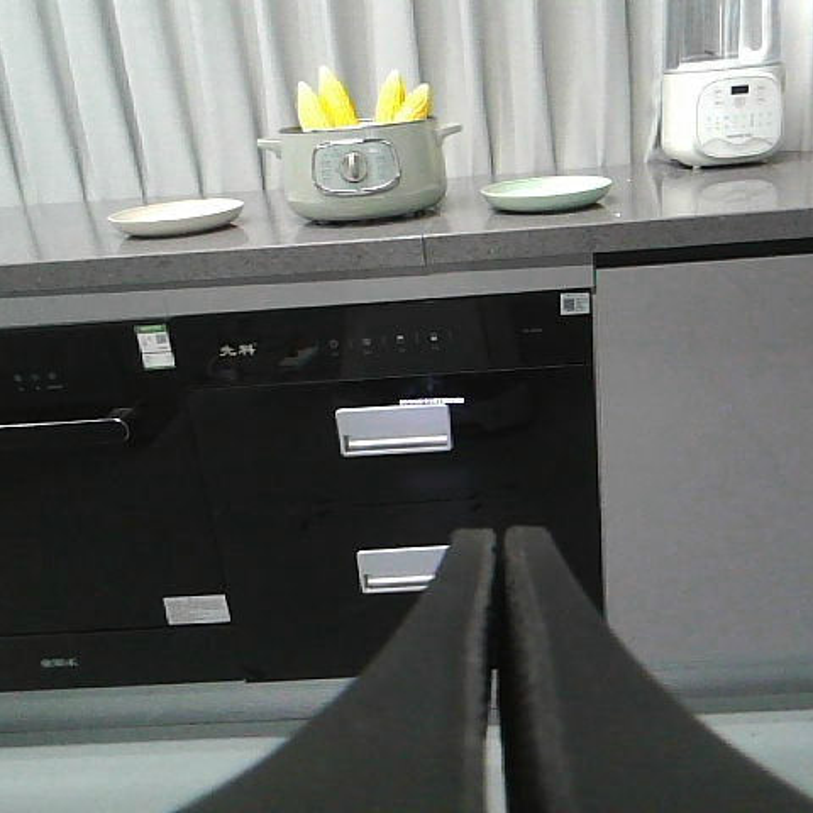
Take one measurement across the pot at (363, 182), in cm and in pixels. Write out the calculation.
True size ≈ 12.5 cm
Edge pixels: (358, 125), (366, 217)
Apparent size = √((366 − 358)² + (217 − 125)²) = 92 px
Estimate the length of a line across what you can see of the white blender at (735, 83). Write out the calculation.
True size ≈ 20.5 cm
Edge pixels: (663, 83), (783, 83)
Apparent size = 783 − 663 = 120 px
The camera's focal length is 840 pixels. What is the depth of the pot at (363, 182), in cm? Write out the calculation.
Distance = focal length × true size ÷ apparent size = 840 × 12.5 ÷ 92 = 114.1 cm
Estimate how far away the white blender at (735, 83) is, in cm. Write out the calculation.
Distance = focal length × true size ÷ apparent size = 840 × 20.5 ÷ 120 = 143.5 cm
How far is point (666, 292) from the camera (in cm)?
113.0
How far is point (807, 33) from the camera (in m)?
1.573
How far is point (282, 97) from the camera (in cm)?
164.7
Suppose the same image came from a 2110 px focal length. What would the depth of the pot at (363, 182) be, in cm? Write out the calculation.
Distance = focal length × true size ÷ apparent size = 2110 × 12.5 ÷ 92 = 286.7 cm
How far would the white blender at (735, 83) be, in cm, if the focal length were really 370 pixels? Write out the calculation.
Distance = focal length × true size ÷ apparent size = 370 × 20.5 ÷ 120 = 63.2 cm
